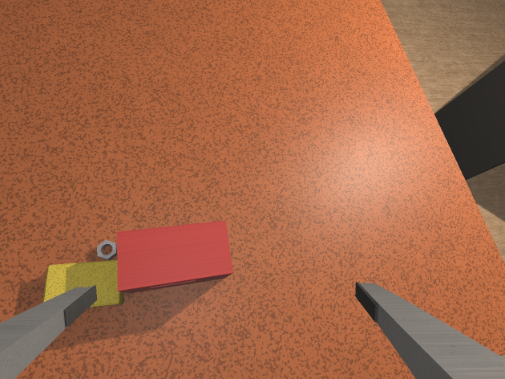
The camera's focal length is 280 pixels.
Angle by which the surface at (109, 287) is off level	0 deg
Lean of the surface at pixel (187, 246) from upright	90 deg
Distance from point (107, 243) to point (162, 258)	0.119 meters
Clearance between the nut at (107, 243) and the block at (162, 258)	0.016 meters
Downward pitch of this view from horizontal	65 deg
